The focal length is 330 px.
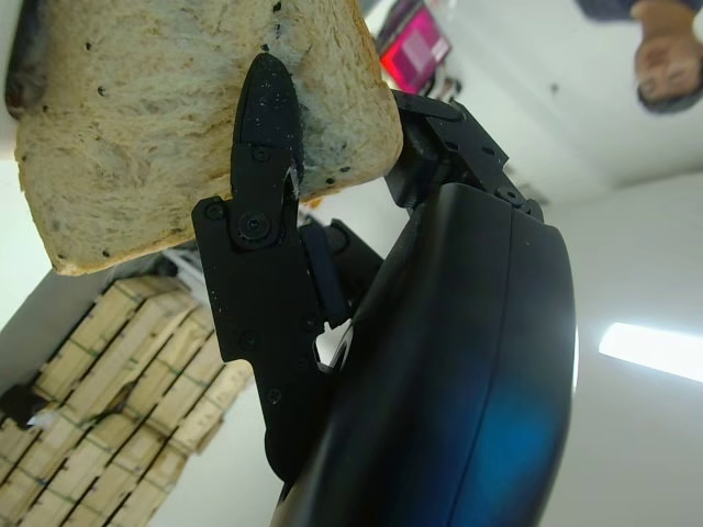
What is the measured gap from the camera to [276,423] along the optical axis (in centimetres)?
6.9

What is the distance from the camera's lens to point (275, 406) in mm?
70

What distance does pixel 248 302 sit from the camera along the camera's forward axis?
0.07 meters

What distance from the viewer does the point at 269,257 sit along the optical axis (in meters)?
0.07

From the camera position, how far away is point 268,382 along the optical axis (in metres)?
0.07

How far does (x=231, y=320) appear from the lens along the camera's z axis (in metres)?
0.07

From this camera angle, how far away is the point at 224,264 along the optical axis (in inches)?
2.91
